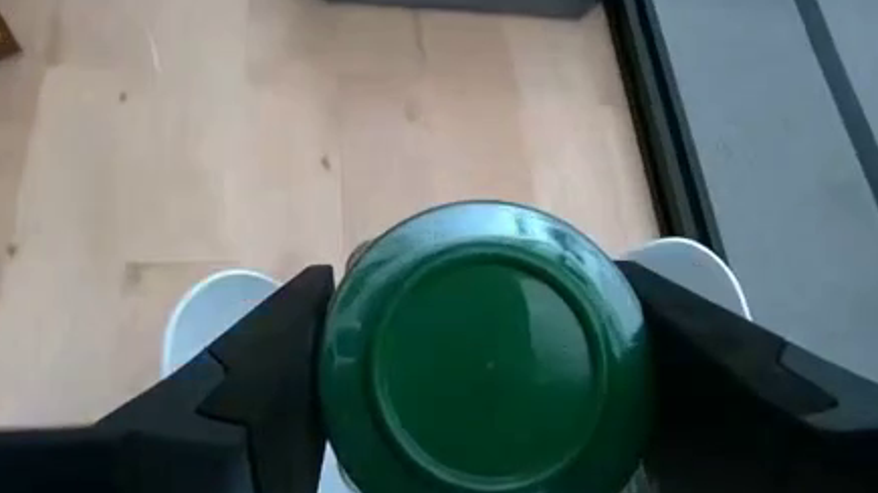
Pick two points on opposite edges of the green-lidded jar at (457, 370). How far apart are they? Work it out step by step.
Actual size ~ 4.4 cm
Opposite edges: (319, 370), (650, 370)
Apparent size = 650 - 319 = 331 px
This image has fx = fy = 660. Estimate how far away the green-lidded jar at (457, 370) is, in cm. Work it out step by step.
Distance from the camera = focal length * actual size / apparent size = 660 * 4.4 / 331 = 8.8 cm
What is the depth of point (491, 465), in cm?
8.5
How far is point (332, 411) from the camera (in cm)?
8.7
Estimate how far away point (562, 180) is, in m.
0.339
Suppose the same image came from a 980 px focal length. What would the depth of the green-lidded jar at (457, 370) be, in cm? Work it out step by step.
Distance from the camera = focal length * actual size / apparent size = 980 * 4.4 / 331 = 13.0 cm
